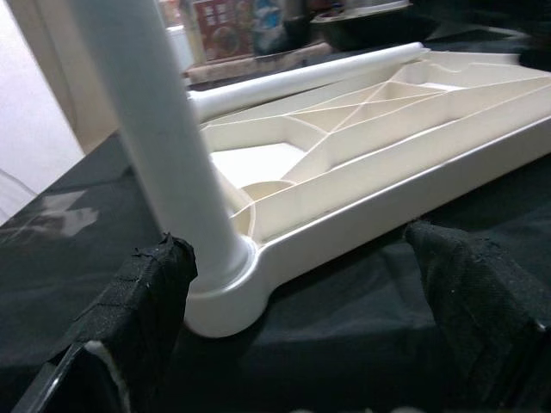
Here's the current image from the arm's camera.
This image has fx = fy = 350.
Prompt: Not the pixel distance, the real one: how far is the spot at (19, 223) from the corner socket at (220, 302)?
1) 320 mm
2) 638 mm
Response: 1)

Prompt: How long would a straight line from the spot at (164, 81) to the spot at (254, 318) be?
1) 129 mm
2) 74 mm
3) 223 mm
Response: 1)

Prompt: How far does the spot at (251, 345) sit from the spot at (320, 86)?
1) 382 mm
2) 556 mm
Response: 1)

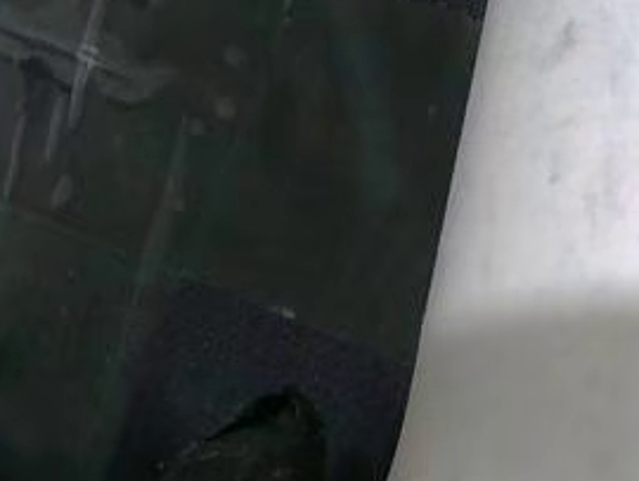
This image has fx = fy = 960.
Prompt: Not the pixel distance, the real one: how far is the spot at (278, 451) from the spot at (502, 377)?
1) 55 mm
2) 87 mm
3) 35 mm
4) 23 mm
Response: 4)

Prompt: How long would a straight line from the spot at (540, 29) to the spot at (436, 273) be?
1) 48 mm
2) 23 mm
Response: 2)

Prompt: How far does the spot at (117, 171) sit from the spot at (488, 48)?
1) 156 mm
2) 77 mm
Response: 2)

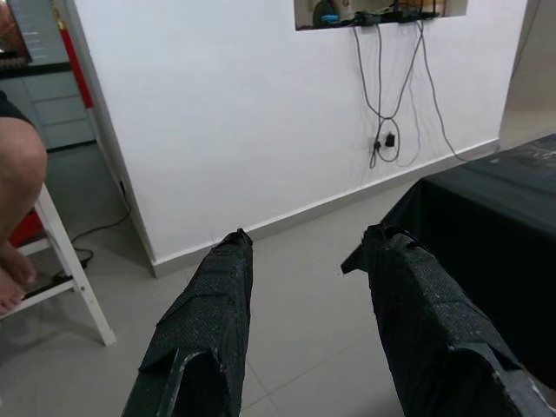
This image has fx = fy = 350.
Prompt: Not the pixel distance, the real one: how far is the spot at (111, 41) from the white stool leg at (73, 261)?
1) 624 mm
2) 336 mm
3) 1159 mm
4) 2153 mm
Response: 1)

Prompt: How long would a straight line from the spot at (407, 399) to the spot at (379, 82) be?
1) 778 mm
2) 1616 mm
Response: 2)

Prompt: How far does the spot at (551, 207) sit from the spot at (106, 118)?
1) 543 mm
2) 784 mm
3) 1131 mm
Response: 3)

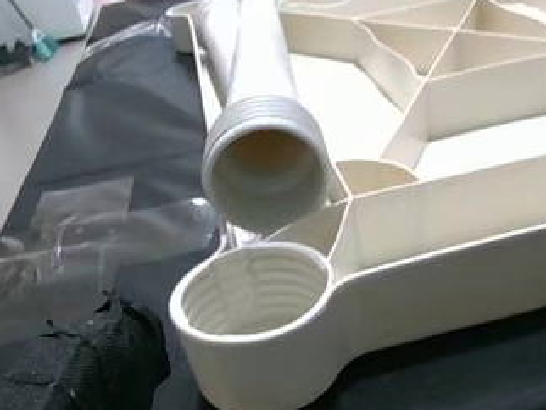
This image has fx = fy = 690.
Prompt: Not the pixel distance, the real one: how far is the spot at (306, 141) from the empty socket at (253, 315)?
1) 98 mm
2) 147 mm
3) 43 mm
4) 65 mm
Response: 4)

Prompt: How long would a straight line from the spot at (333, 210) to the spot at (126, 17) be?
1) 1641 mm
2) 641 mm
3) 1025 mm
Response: 2)

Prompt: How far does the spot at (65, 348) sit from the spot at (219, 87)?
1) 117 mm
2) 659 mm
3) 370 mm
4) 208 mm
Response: 3)

